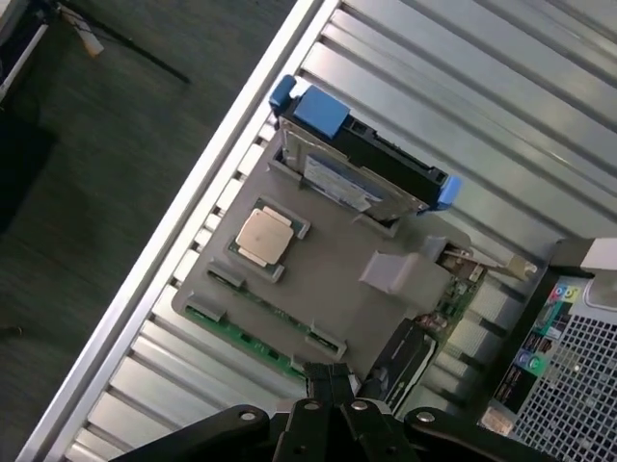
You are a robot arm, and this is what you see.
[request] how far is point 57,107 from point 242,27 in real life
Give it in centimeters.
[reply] ~65.3cm
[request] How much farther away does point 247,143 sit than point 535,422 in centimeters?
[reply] ~7.9cm
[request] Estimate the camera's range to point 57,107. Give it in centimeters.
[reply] ~121.0cm
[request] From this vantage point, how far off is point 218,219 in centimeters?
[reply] ~36.8cm
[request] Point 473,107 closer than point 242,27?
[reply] yes
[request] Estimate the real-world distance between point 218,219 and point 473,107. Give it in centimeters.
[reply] ~27.7cm
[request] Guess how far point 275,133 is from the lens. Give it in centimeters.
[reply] ~36.7cm
